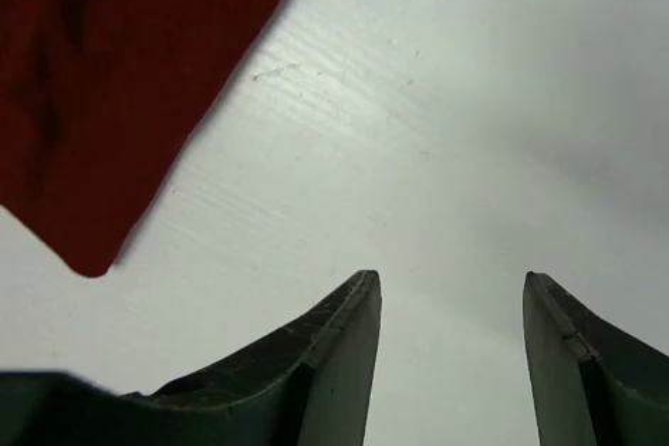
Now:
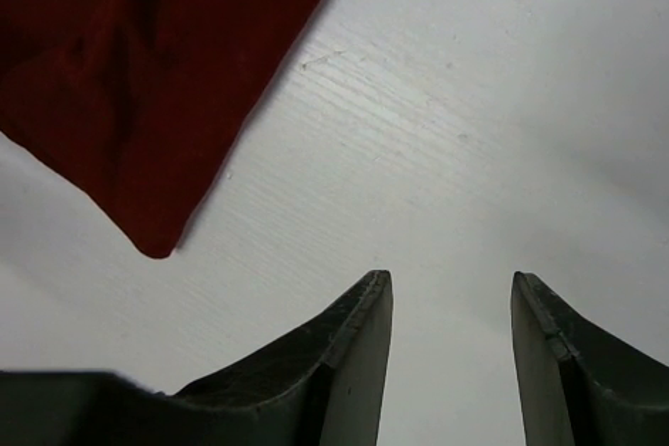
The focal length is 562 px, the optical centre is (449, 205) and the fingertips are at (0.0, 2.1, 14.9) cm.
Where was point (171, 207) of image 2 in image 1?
[108, 224]
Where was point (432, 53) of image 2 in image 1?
[393, 69]
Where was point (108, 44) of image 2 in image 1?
[29, 52]
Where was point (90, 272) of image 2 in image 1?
[12, 290]
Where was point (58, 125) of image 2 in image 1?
out of view
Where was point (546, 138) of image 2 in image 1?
[507, 153]
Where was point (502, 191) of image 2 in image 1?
[463, 202]
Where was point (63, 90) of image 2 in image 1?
out of view
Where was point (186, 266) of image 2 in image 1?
[125, 283]
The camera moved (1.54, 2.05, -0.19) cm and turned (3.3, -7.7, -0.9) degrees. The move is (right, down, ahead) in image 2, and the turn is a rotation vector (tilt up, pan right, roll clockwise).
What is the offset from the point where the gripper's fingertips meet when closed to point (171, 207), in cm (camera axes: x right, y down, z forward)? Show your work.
Match in image 1: (108, 224)
Lens distortion: small
Without the rotation = (108, 224) rotated by (-3.3, 7.7, 0.9) degrees = (203, 250)
Disparity in y = 250 - 207 = 43 px
Pixels from centre = 250 - 205 = 45 px
Depth = (focal length · move down - pixels from centre · move ahead) / disparity = (562 · 2.05 - 45 · (-0.19)) / 43 = (1152.1 - (-8.55)) / 43 = 1160.65 / 43 = 27.0 cm
Right of the camera = (x - centre x) · depth / focal length = (171 - 449) · 27.0 / 562 = -13.4 cm
Down from the camera = (y - centre y) · depth / focal length = (207 - 205) · 27.0 / 562 = 0.1 cm
Offset = (right, down, depth) - fingertips = (-13.4, 0.1, 27.0) - (0.0, 2.1, 14.9) = (-13.4, -2.0, 12.1) cm
If I closed now, would that point be between the fingertips? no
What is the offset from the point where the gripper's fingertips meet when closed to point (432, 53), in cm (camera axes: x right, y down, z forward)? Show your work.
Match in image 1: (393, 69)
Lens distortion: small
Without the rotation = (393, 69) rotated by (-3.3, 7.7, 0.9) degrees = (471, 103)
Disparity in y = 103 - 53 = 50 px
Pixels from centre = 103 - 205 = -102 px
Depth = (focal length · move down - pixels from centre · move ahead) / disparity = (562 · 2.05 - (-102) · (-0.19)) / 50 = (1152.1 - 19.38) / 50 = 1132.72 / 50 = 22.7 cm
Right of the camera = (x - centre x) · depth / focal length = (432 - 449) · 22.7 / 562 = -0.7 cm
Down from the camera = (y - centre y) · depth / focal length = (53 - 205) · 22.7 / 562 = -6.1 cm
Offset = (right, down, depth) - fingertips = (-0.7, -6.1, 22.7) - (0.0, 2.1, 14.9) = (-0.7, -8.2, 7.8) cm
If I closed now, would that point be between the fingertips? no
